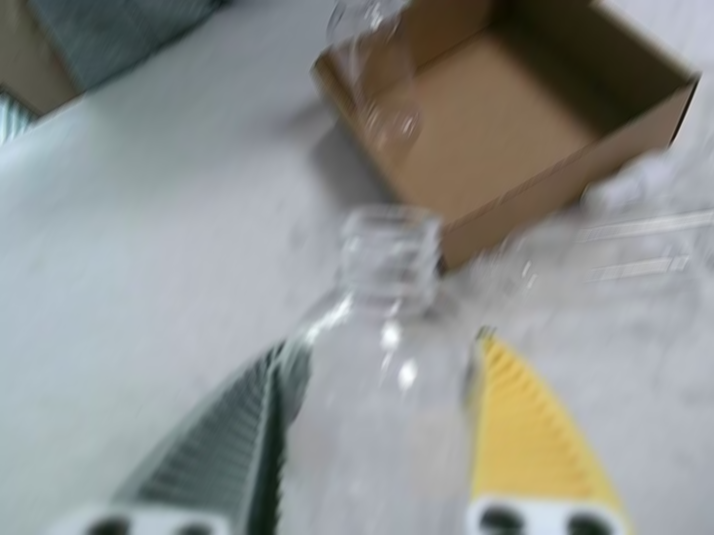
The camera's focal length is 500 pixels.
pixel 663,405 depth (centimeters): 23.1
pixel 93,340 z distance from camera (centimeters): 36.4
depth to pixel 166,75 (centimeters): 47.5
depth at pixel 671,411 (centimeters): 22.9
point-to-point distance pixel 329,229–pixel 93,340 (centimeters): 19.1
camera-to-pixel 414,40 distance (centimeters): 35.4
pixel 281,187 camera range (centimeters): 36.7
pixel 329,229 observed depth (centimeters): 33.5
